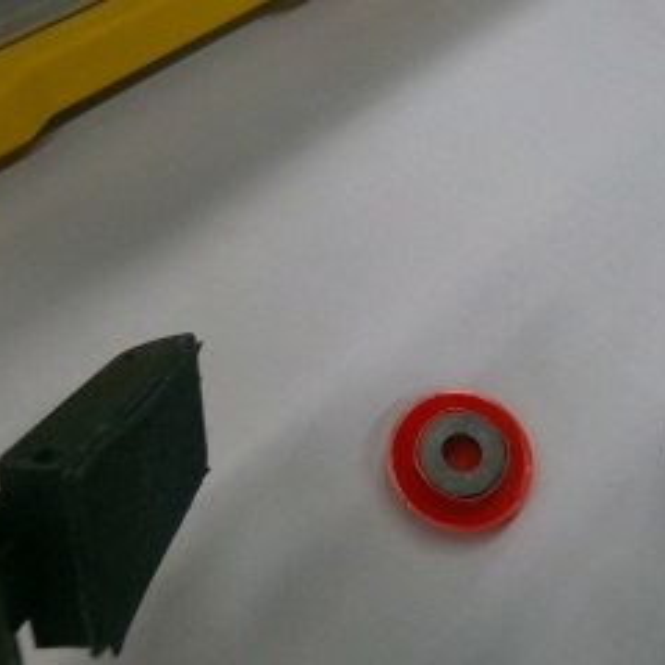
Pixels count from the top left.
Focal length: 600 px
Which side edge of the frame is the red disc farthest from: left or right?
left

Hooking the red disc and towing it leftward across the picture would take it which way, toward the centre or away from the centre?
toward the centre

